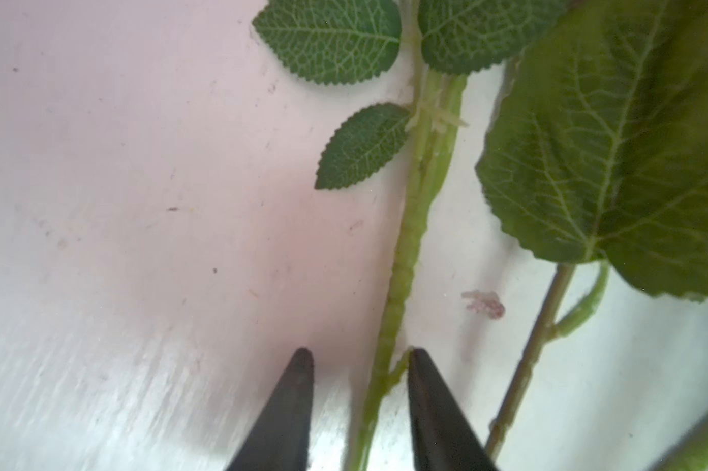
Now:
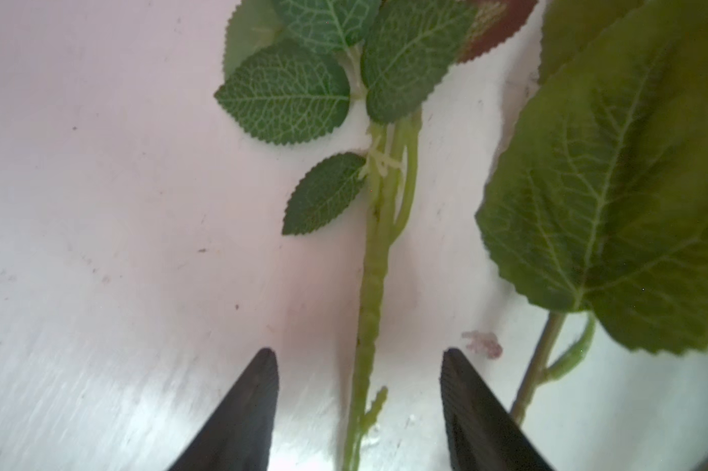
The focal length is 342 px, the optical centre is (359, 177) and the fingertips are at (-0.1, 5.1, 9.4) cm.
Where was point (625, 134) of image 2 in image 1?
[644, 63]
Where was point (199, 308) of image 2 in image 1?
[172, 273]
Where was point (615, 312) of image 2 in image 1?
[634, 258]
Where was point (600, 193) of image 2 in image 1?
[616, 130]
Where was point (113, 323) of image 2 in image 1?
[73, 292]
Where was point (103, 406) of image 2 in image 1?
[66, 384]
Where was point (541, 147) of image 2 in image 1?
[548, 87]
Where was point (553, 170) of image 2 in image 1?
[563, 109]
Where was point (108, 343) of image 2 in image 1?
[69, 315]
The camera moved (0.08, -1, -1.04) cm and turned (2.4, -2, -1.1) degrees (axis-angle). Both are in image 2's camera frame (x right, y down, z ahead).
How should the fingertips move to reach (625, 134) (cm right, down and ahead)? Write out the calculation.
In image 1: (644, 63)
Lens distortion: small
With the camera's turn undone = (644, 63) rotated by (-2.4, 2, 1.1) degrees = (663, 81)
Shift in y = 81 - 134 = -53 px
Pixels from centre = 81 - 177 = -96 px
Depth = (focal length * move down - pixels from centre * move ahead) / shift = (342 * (-1) - (-96) * (-1.04)) / (-53) = (-342 - 99.84) / (-53) = -441.84 / (-53) = 8.3 cm
Right of the camera = (x - centre x) * depth / focal length = (625 - 359) * 8.3 / 342 = 6.5 cm
Down from the camera = (y - centre y) * depth / focal length = (134 - 177) * 8.3 / 342 = -1.0 cm
Offset = (right, down, depth) - fingertips = (6.5, -1.0, 8.3) - (-0.1, 5.1, 9.4) = (6.6, -6.1, -1.1) cm
If I closed now, would that point be between the fingertips? no
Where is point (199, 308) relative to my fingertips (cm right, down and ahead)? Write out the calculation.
In image 1: (172, 273)
Lens distortion: small, but non-square pixels can throw off triangulation
Depth by eye ≈ 10.3 cm
Right of the camera ≈ -4.8 cm
Down from the camera ≈ 3.7 cm
Offset = (right, down, depth) - fingertips = (-4.8, 3.7, 10.3) - (-0.1, 5.1, 9.4) = (-4.7, -1.4, 0.9) cm
If I closed now, would that point be between the fingertips? maybe
